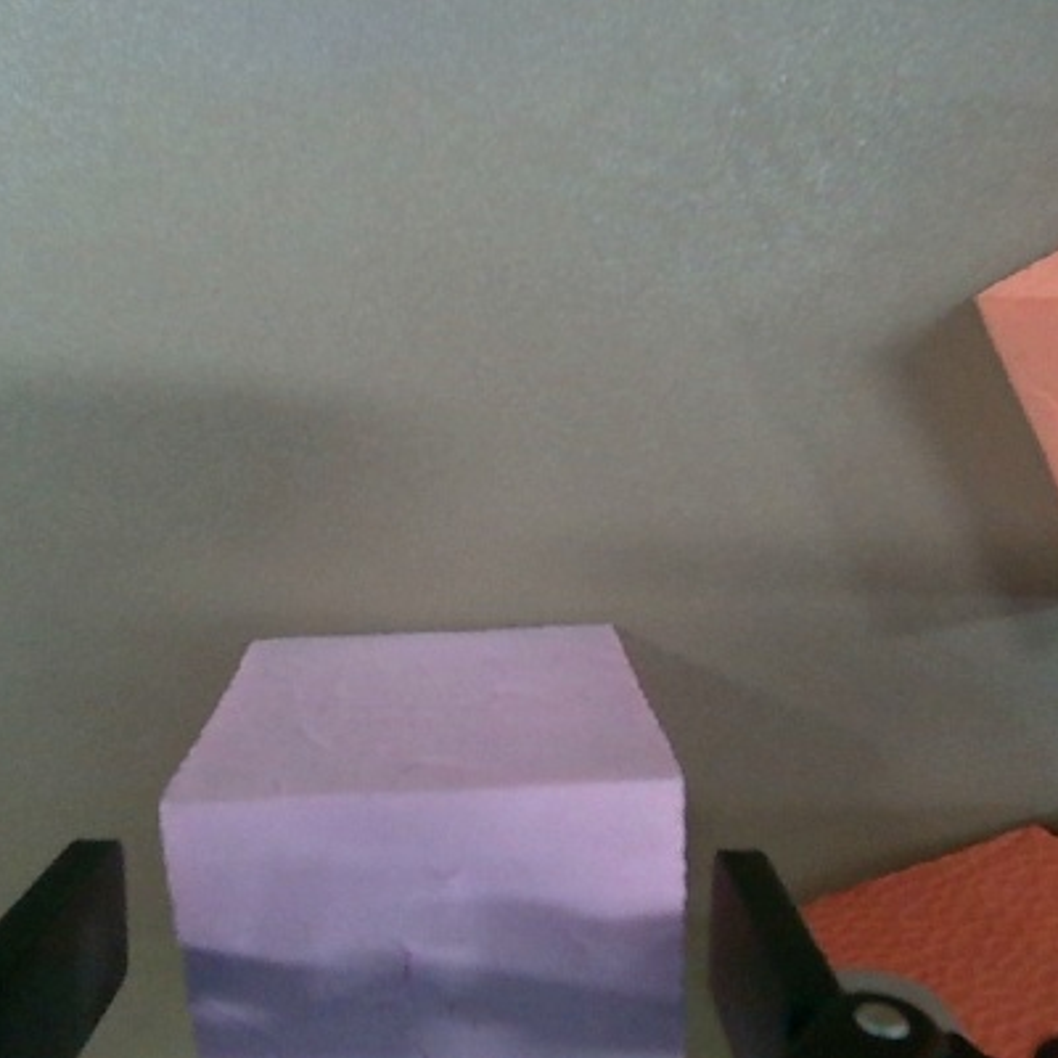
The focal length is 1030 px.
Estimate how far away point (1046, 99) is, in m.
0.162
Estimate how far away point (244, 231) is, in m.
0.162
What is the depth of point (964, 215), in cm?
16.6
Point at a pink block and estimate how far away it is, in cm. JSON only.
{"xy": [427, 837], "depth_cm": 11.8}
